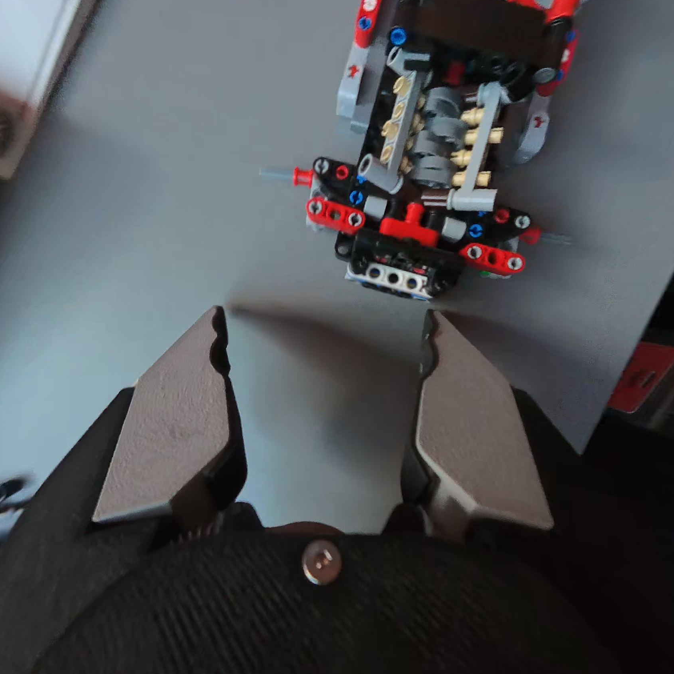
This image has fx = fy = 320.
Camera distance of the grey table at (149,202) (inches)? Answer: 6
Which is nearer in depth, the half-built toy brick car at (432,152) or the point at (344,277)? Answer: half-built toy brick car at (432,152)
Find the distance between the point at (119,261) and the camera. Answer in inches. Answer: 6
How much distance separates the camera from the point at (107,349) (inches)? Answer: 6
